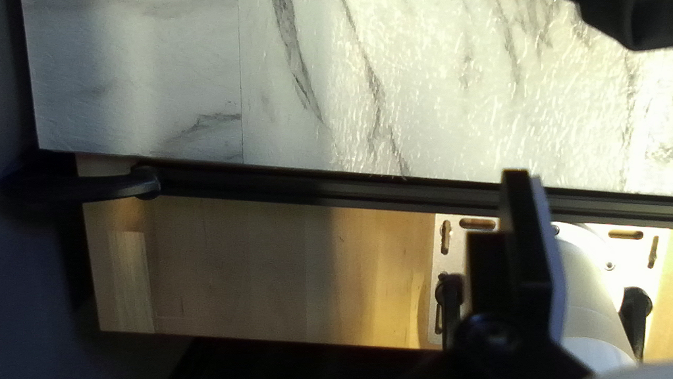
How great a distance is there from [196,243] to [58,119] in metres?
0.140

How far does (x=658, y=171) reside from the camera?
1.692 ft

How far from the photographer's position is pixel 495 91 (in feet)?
1.692

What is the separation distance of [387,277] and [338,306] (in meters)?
0.052

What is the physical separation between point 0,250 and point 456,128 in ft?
1.170

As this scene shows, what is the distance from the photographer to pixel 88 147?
0.584 metres

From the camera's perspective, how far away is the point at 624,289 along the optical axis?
55.7 centimetres

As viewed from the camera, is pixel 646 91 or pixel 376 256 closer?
pixel 646 91

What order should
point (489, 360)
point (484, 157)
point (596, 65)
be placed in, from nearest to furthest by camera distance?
point (489, 360)
point (596, 65)
point (484, 157)

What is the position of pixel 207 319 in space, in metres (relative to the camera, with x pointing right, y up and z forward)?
(-0.109, -0.112, 0.635)

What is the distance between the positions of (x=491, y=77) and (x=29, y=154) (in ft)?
1.183

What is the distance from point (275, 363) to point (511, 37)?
602mm

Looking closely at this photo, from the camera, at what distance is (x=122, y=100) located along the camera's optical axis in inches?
22.24

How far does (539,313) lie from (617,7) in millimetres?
408

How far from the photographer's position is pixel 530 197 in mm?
125

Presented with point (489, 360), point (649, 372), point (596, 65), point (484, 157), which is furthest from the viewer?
point (484, 157)

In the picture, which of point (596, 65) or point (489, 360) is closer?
point (489, 360)

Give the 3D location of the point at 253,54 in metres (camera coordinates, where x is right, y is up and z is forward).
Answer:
(-0.059, 0.098, 0.536)

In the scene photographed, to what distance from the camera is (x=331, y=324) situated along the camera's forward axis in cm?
61.8

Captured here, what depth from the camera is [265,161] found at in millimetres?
565

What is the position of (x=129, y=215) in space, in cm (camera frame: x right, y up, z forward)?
(-16.5, -2.2, 60.7)

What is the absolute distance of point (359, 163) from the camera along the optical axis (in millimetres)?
553

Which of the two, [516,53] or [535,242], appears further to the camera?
[516,53]
